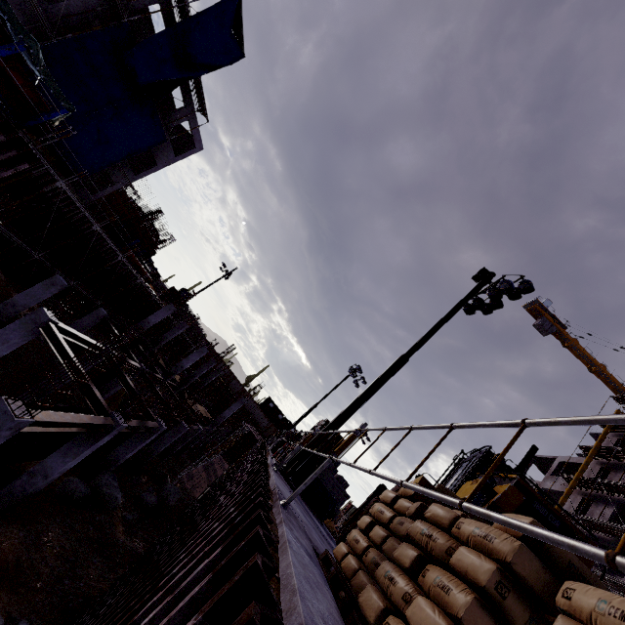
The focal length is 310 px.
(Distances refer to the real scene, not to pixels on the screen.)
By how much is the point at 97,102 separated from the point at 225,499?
25182mm

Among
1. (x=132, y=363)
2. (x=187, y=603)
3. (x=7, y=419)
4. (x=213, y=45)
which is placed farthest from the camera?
(x=213, y=45)

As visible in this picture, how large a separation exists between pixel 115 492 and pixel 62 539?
327 cm

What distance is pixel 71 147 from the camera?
21.0m

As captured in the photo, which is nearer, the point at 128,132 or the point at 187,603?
the point at 187,603

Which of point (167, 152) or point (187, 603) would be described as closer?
point (187, 603)

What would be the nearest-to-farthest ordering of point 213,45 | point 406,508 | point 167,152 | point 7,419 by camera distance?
1. point 406,508
2. point 7,419
3. point 213,45
4. point 167,152

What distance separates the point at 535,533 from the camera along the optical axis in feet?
3.09

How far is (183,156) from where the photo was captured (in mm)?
29609

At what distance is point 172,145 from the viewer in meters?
30.1

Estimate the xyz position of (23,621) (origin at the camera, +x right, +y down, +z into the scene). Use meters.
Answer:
(-6.49, 6.95, 7.03)

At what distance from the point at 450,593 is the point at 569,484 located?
38.3m

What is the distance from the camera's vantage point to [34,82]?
56.7 feet

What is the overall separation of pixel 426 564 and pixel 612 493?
1533 inches

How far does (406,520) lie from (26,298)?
2140 centimetres

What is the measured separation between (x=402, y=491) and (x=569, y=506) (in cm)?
3911

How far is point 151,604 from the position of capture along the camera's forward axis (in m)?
2.52

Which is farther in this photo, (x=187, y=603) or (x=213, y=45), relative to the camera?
(x=213, y=45)

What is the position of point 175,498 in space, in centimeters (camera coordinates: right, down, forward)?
(-795, 1078, 1811)

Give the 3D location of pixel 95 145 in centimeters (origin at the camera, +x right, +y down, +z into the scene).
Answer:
(-1520, -1172, 2186)

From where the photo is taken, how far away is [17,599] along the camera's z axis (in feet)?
25.2

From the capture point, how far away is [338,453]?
12.8 ft

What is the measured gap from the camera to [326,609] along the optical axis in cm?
192
